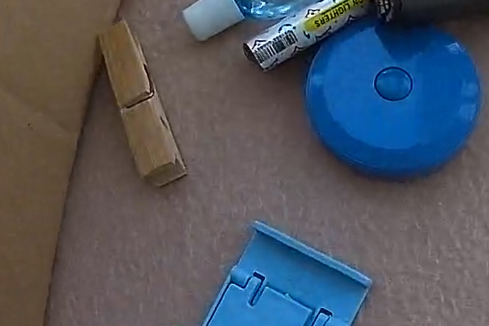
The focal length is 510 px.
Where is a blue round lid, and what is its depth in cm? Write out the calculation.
Position in the image: (393, 97)
Opposite edges: (305, 90), (479, 110)
Apparent span = √((479 - 305)² + (110 - 90)²) = 175 px
Physical span ≈ 4.9 cm
Depth = focal length × physical span / apparent span = 510 × 4.9 / 175 = 14.3 cm
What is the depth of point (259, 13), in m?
0.15
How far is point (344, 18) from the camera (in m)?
0.14
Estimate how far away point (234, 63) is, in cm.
15.9
